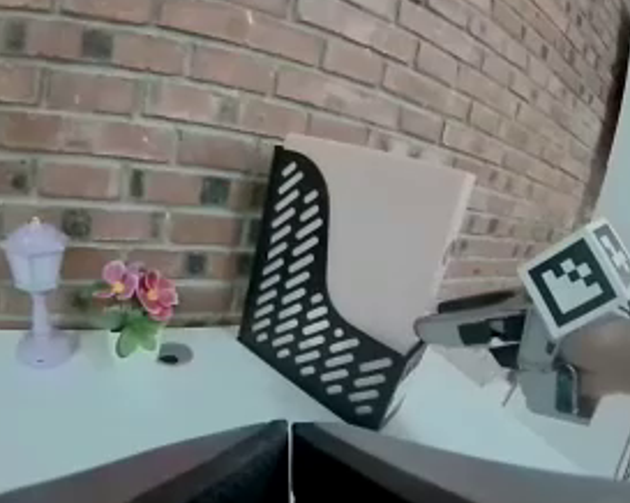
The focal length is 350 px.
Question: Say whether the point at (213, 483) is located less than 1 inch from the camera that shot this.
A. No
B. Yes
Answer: A

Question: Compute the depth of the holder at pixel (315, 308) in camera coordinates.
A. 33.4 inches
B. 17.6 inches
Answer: B

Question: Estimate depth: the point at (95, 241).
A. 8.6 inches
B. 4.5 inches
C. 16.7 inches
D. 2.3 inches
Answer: C

